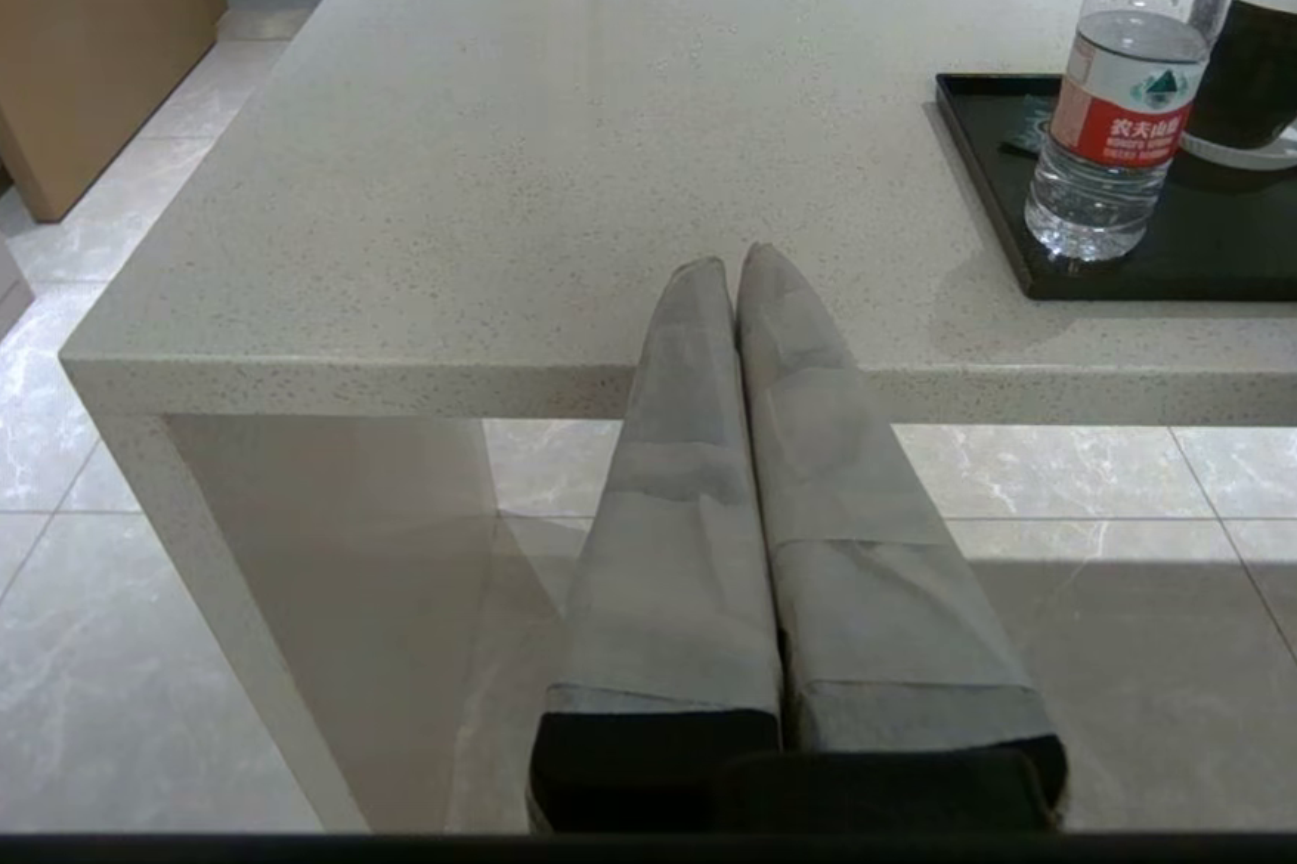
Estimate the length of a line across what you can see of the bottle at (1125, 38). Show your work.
Real size ≈ 6.4 cm
Opposite edges: (1077, 21), (1205, 66)
Size in pixels = sqrt((1205 - 1077)^2 + (66 - 21)^2) = 136 px
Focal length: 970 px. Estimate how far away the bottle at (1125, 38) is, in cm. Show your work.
Distance from the camera = focal length * real size / size in pixels = 970 * 6.4 / 136 = 45.6 cm
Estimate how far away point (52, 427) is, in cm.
163.8
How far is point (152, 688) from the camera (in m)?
1.292
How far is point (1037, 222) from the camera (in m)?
0.545
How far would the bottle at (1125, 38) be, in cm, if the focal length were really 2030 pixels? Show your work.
Distance from the camera = focal length * real size / size in pixels = 2030 * 6.4 / 136 = 95.5 cm
